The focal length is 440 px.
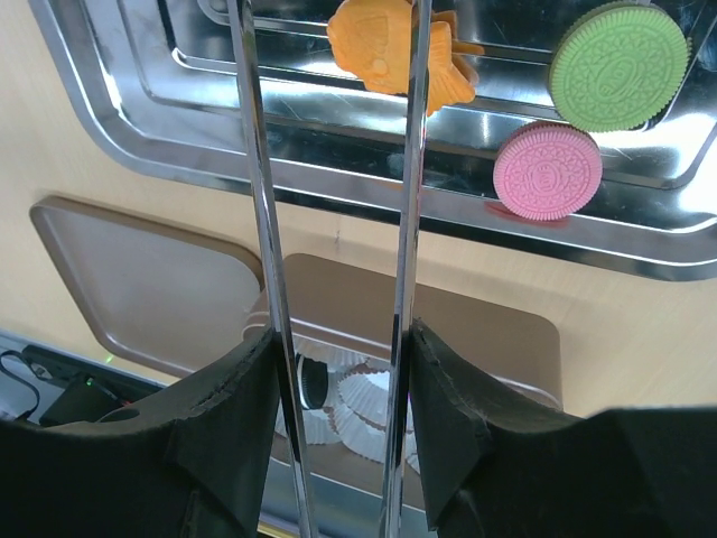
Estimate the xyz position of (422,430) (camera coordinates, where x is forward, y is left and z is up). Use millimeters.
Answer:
(109, -15, -39)

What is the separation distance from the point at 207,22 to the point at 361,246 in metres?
0.135

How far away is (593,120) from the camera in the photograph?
0.170m

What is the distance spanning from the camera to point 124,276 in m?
0.355

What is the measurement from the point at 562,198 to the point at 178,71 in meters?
0.194

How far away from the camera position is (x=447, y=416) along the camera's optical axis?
0.261 ft

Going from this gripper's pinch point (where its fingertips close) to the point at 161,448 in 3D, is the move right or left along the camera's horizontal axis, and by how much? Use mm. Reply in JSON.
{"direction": "left", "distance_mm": 21}

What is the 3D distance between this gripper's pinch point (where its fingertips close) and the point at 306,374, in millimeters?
173

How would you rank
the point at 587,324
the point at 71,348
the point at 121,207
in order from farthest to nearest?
the point at 71,348 > the point at 121,207 > the point at 587,324

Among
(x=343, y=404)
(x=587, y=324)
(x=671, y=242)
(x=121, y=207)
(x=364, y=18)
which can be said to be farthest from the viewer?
(x=343, y=404)

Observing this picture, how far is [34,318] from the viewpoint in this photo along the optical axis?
460 mm

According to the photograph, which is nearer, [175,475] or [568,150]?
[175,475]

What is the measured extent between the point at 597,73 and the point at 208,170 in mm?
191

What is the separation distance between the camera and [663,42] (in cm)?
14.8

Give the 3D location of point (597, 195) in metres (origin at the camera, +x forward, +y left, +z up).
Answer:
(0.199, -0.107, 0.035)

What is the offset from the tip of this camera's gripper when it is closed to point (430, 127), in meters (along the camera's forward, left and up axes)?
(0.051, -0.037, 0.085)

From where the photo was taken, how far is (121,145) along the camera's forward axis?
0.826ft

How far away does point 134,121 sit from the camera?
24.8cm

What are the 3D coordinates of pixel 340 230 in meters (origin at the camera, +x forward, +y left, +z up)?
(0.258, 0.012, 0.025)

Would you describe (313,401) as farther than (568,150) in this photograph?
Yes

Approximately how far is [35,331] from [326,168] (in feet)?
1.443

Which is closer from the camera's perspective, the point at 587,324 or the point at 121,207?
the point at 587,324

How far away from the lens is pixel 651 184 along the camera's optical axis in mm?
188

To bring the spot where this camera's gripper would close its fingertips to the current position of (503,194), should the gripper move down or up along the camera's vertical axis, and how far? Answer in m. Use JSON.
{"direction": "up", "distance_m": 0.055}

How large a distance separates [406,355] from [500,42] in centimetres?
12.7

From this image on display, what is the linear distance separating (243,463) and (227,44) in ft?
0.606

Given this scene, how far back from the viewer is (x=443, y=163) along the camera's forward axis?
0.689ft
